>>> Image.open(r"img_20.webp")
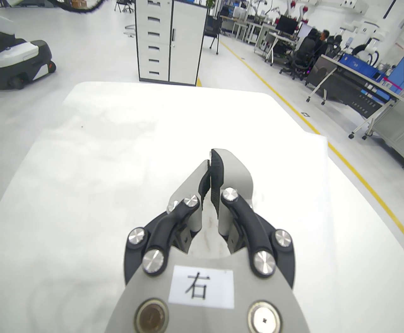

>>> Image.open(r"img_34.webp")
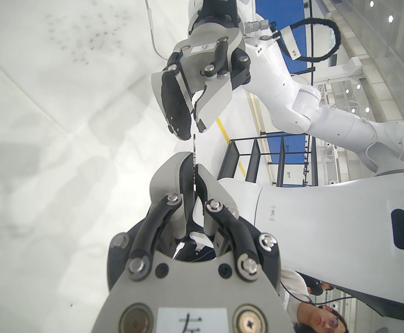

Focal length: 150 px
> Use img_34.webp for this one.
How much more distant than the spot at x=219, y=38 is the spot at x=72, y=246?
Something like 1.8in.
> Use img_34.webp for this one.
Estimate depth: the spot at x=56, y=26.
About 6.2in.
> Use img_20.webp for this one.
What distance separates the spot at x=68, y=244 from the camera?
The depth is 6.0in.
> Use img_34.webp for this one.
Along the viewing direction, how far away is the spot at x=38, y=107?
6.2in, roughly.
